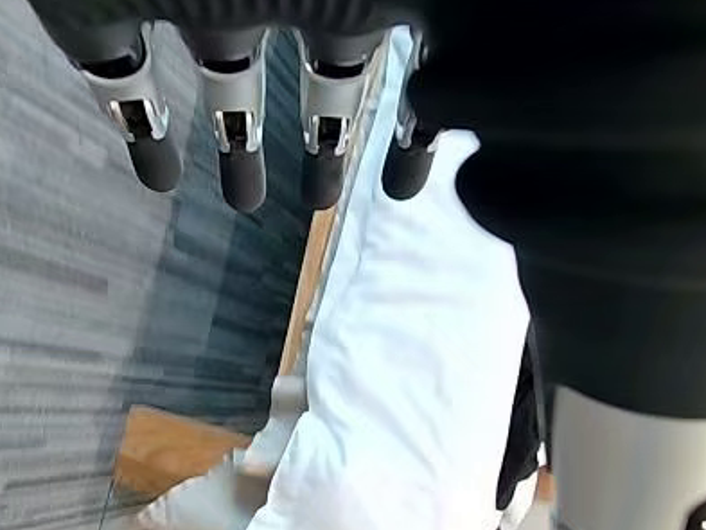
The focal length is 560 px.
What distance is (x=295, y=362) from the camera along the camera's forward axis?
2.534 ft

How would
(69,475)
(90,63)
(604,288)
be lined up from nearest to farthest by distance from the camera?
(604,288)
(90,63)
(69,475)

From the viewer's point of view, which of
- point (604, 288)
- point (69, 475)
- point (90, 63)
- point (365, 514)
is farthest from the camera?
point (69, 475)

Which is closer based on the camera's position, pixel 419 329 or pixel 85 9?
pixel 85 9

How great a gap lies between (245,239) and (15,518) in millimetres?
570

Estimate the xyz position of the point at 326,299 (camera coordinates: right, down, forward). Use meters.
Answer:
(-0.037, 0.047, 0.761)

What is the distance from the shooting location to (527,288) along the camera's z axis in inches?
3.14

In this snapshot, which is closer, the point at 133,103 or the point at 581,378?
the point at 581,378

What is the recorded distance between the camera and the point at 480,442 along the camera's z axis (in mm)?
713

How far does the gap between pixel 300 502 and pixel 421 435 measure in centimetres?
17.4

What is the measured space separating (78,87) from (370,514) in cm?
64.3

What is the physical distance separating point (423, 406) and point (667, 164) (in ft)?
2.208

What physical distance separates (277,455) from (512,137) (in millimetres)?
703

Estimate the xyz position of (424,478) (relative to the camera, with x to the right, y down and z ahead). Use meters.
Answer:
(0.089, 0.267, 0.683)

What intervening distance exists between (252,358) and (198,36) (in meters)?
1.028

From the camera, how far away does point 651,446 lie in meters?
0.078

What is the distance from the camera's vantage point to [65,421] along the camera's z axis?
741mm

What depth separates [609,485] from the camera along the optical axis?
0.086 m

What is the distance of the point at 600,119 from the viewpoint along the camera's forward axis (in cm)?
5.9

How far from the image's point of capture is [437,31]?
0.065 metres

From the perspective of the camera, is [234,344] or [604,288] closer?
[604,288]

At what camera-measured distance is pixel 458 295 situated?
735mm

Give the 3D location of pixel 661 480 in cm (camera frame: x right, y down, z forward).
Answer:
(4.4, 3.1, 8.1)
